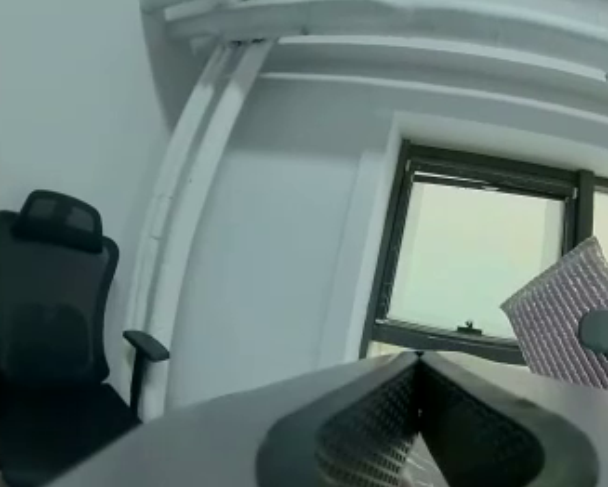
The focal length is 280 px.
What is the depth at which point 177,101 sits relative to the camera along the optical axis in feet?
4.678

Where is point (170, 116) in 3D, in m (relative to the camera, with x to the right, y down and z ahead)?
(-0.723, -0.621, 1.421)

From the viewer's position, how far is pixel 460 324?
3.667 feet

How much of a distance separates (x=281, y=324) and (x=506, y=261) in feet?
3.341

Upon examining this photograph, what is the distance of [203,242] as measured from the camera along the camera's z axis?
1.316 m

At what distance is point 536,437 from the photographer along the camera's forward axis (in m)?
0.042

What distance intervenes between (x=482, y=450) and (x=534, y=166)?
4.630 feet

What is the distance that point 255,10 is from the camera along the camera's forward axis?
96.1 cm

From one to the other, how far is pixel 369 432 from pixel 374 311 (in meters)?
1.188

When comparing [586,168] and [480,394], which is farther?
[586,168]

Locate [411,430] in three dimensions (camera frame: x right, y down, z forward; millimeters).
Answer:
(37, 77, 97)

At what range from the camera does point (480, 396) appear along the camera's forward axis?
0.065 meters

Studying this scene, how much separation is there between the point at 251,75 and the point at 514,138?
3.752 feet

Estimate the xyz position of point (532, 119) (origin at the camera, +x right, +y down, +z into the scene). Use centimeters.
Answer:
(84.2, -48.6, 76.0)

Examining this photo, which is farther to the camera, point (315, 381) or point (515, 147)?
point (515, 147)

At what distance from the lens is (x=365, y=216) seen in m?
0.996

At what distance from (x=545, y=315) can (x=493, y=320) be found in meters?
1.180

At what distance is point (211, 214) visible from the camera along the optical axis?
1322mm

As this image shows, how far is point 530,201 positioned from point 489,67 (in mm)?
675

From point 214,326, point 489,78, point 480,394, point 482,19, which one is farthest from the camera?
point 214,326

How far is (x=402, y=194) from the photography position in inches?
48.82

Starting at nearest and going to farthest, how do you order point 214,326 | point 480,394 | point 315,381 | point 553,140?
point 480,394, point 315,381, point 553,140, point 214,326

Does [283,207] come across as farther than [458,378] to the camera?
Yes
